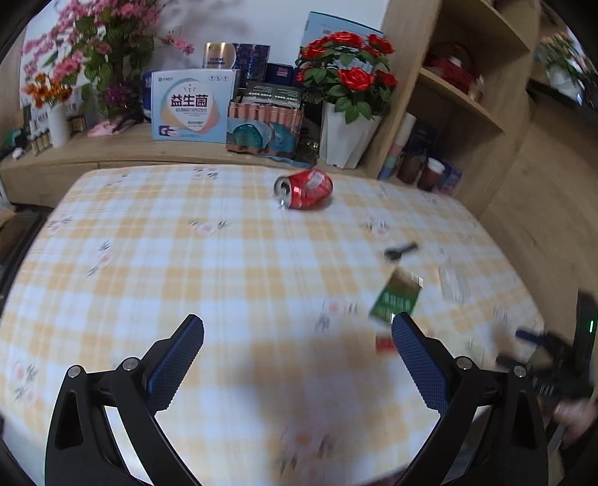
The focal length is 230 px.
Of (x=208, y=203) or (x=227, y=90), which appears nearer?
(x=208, y=203)

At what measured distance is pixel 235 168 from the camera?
0.49 m

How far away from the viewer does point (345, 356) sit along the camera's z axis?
24.2 cm

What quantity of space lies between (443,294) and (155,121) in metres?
0.89

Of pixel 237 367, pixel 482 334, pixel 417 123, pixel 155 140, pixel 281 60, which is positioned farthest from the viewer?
pixel 417 123

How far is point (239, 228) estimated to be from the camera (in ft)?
1.16

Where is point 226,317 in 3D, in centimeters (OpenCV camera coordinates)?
(-8.2, 8.4, 24.5)

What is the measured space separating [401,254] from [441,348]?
1.156 ft

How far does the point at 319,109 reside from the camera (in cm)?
73.6

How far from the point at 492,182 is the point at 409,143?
0.38 meters

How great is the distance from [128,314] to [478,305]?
57.2cm

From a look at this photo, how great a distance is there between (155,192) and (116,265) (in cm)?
18.0

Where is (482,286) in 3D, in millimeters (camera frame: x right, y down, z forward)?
(413, 94, 396)

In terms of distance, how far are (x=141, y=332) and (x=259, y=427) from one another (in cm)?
16.0

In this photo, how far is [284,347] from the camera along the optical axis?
237 mm

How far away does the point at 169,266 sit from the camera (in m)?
0.27

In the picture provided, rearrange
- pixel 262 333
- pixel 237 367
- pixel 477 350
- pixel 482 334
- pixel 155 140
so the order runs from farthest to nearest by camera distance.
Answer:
pixel 155 140
pixel 482 334
pixel 477 350
pixel 262 333
pixel 237 367

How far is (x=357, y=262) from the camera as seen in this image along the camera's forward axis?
35.9cm

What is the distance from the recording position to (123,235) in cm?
28.5

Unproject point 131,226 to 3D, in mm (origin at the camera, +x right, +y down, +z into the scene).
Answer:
(-266, -27, 302)

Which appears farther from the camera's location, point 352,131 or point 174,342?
point 352,131

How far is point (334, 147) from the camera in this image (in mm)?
627

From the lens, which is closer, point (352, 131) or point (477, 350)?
point (477, 350)
